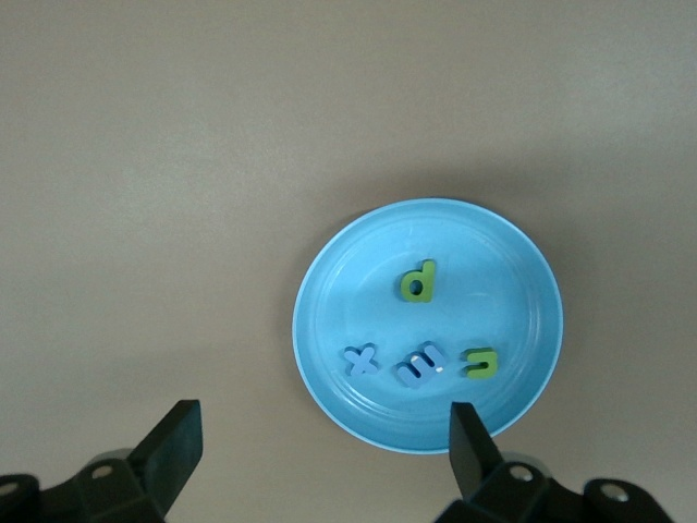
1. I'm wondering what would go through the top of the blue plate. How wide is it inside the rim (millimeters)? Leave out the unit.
190
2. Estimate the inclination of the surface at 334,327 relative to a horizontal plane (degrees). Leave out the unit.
11
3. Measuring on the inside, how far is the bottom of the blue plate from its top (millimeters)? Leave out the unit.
23
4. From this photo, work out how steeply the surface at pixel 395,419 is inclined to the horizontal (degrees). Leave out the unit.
29
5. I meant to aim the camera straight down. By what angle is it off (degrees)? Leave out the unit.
11
